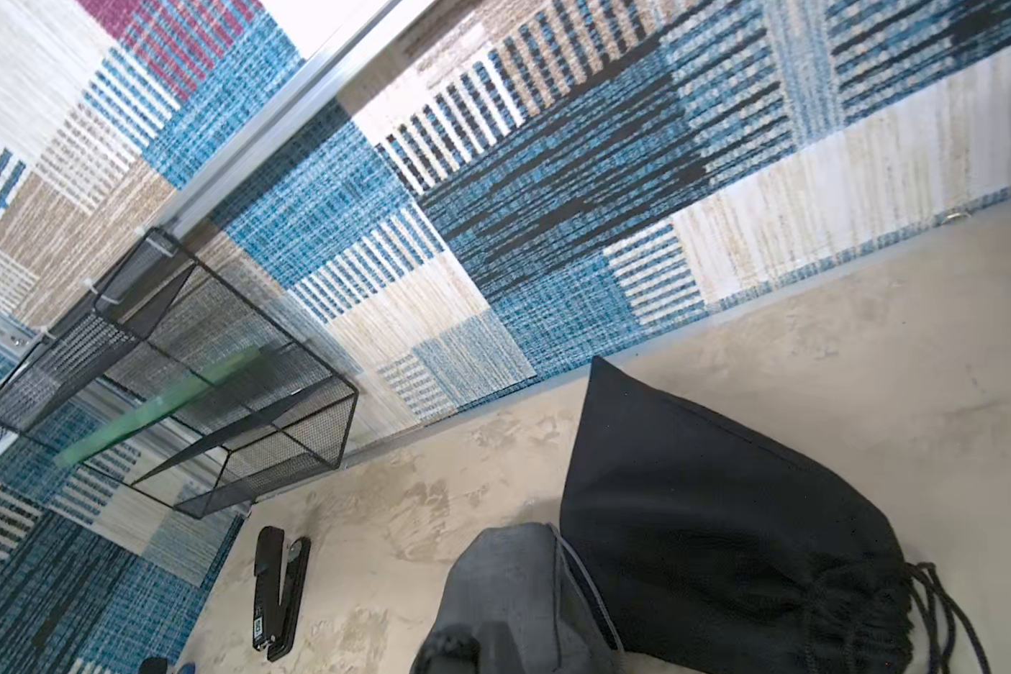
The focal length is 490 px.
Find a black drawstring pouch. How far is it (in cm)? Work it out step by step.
Location: (758, 580)
Endpoints: (669, 661), (849, 485)
Apparent size = √((849 - 669)² + (661 - 485)²) = 252 px
True size ≈ 14.7 cm
Distance = focal length · true size / apparent size = 490 · 14.7 / 252 = 28.6 cm
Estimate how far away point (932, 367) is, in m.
0.36
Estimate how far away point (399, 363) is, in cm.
66.8
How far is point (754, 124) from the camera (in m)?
0.41
